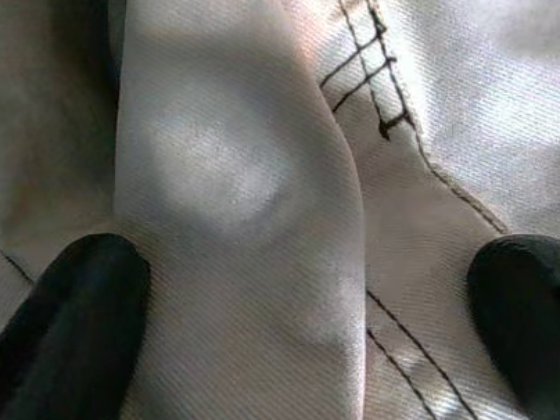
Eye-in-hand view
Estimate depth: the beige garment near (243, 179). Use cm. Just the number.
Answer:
10.0
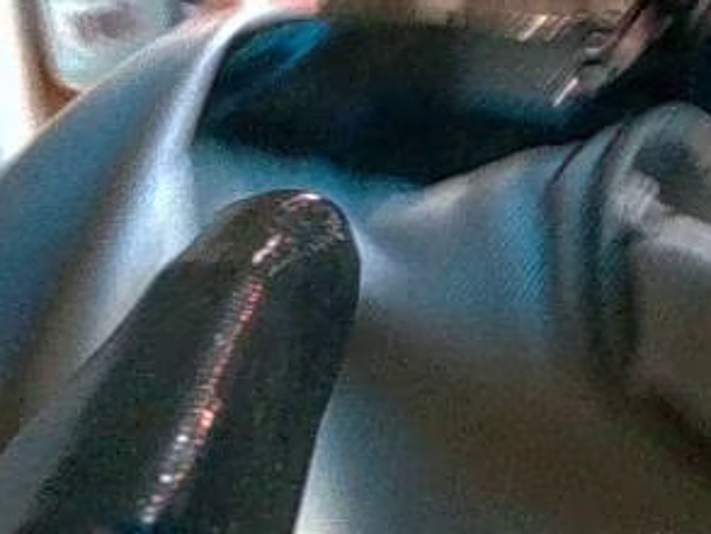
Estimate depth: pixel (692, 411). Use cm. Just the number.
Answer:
9.8
